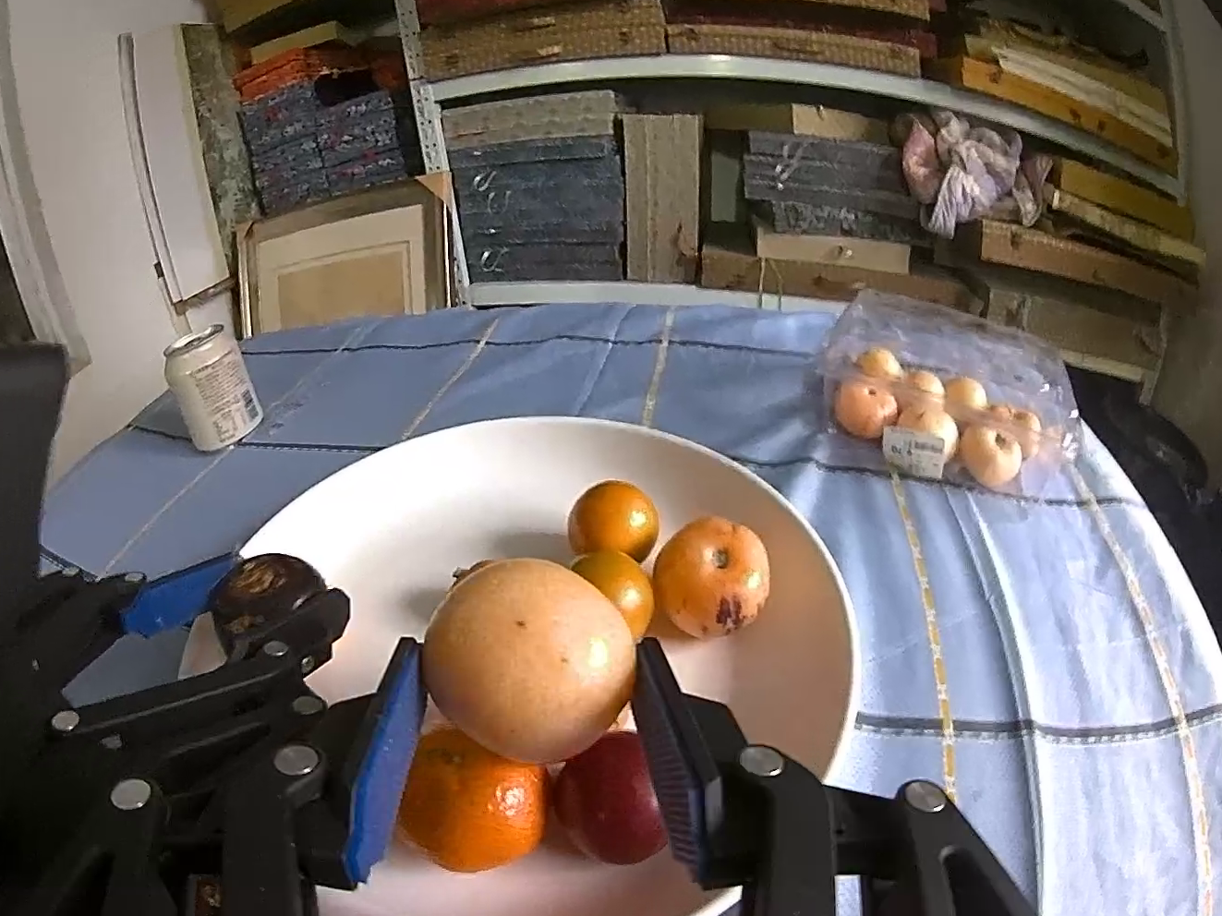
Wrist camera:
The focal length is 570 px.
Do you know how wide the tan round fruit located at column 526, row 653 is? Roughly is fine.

Approx. 42 mm.

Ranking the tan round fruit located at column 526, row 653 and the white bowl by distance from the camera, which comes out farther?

The white bowl.

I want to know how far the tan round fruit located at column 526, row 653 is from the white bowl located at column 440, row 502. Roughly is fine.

Approx. 195 mm.

